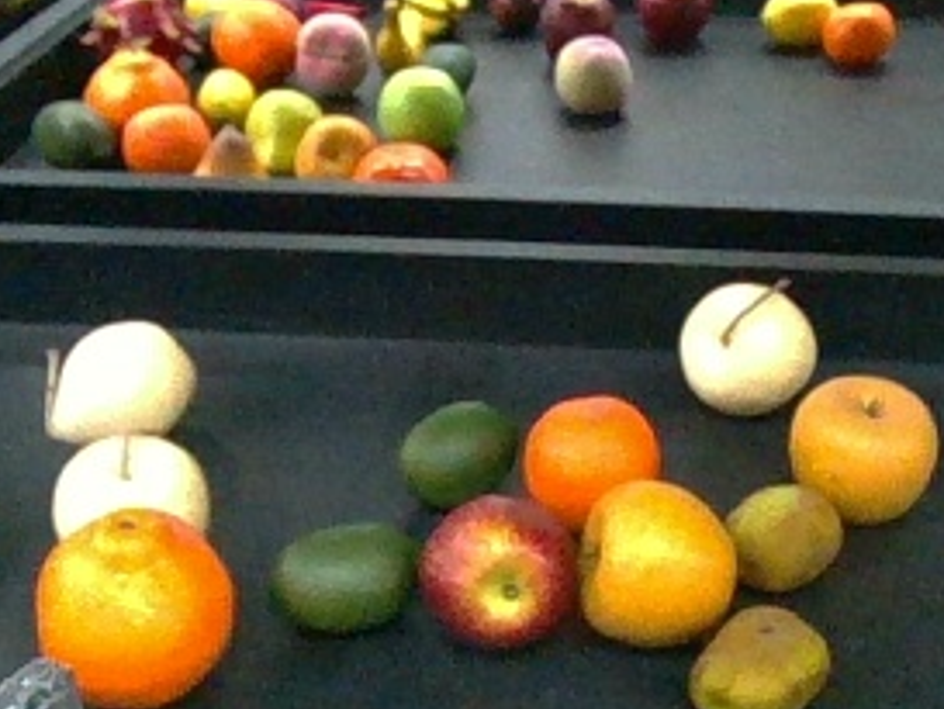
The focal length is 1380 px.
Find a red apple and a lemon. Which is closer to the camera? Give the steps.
Red apple: pixel (499, 562), depth ≈ 71.1 cm
Lemon: pixel (800, 12), depth ≈ 179.1 cm
Comparison: 71.1 < 179.1
Closer to the camera: red apple
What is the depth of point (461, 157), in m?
1.45
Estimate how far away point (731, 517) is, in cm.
79.1
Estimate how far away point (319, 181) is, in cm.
115.6
